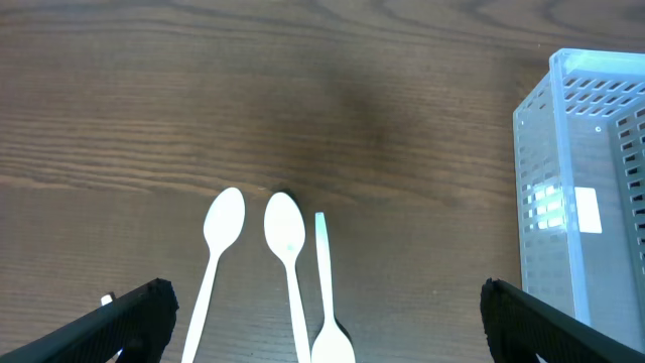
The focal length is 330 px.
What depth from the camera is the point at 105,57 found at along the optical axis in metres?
0.380

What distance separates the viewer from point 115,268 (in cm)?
31.2

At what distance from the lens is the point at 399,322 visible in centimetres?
29.7

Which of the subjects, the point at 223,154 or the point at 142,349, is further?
the point at 223,154

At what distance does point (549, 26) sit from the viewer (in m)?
0.387

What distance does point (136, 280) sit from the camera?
1.013 feet

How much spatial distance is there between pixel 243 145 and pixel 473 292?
269 millimetres

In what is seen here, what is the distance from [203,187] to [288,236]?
103 millimetres

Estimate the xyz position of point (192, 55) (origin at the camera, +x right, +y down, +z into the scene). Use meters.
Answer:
(-0.154, -0.147, 0.379)

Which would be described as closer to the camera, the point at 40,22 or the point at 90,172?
the point at 90,172

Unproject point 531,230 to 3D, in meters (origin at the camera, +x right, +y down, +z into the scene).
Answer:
(0.189, 0.044, 0.297)

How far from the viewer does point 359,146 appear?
34.6 centimetres

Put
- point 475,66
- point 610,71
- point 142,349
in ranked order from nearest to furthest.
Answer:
point 142,349 < point 610,71 < point 475,66

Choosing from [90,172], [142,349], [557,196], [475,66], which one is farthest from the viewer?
[475,66]

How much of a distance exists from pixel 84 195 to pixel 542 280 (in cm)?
44.2

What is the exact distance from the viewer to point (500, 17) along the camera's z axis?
0.391 metres

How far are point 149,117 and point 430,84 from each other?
0.314 metres

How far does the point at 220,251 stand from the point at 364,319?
5.89 inches

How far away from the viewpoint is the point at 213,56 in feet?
1.242

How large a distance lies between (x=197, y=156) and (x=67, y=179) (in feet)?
0.449

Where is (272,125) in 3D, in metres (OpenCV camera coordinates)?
(-0.056, -0.061, 0.353)

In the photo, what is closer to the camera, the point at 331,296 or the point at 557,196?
the point at 557,196

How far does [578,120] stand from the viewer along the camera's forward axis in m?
0.345

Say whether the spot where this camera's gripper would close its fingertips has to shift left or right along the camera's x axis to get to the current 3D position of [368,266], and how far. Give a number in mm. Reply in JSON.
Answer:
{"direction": "right", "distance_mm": 42}

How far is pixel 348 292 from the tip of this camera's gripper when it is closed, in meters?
0.222

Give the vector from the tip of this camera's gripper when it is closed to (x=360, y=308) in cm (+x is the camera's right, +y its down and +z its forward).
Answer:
(3.4, 8.2, 20.6)

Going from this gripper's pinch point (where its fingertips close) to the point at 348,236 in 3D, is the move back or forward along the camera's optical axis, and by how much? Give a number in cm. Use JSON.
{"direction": "forward", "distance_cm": 22.4}
